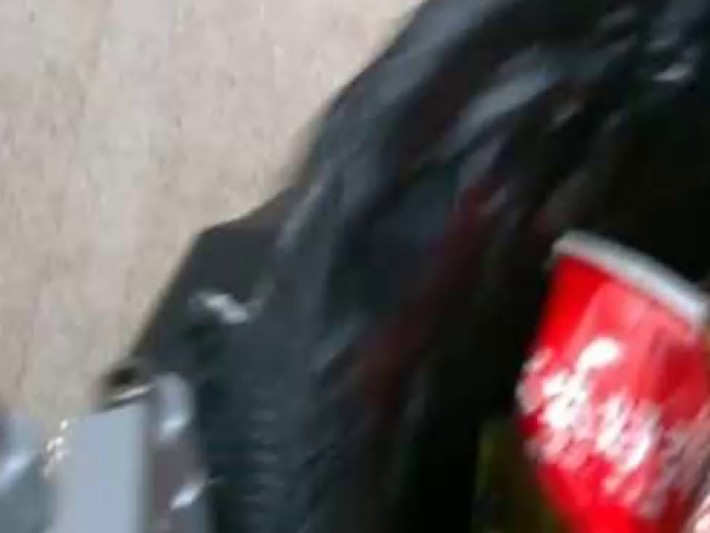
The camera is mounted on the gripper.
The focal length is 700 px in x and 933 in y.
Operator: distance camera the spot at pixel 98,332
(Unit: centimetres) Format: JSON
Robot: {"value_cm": 44.4}
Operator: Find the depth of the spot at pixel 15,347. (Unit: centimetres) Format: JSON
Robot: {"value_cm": 44.2}
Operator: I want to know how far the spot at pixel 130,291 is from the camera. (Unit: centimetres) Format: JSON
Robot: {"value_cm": 45.5}
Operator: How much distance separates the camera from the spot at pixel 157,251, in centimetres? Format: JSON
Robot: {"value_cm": 46.7}
